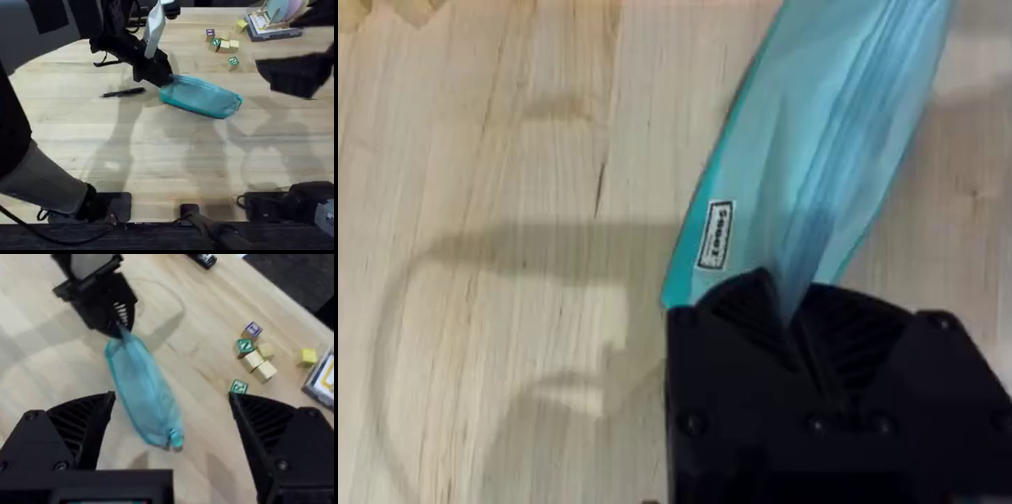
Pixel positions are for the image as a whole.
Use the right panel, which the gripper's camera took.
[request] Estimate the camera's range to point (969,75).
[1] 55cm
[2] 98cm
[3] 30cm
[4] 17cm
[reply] [3]
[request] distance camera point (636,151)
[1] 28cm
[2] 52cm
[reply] [1]
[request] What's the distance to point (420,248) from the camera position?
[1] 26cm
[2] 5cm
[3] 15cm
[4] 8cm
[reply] [1]
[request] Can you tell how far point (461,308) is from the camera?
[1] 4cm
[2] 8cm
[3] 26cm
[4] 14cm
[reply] [3]
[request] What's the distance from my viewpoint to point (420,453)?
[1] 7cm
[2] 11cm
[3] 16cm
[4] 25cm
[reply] [4]
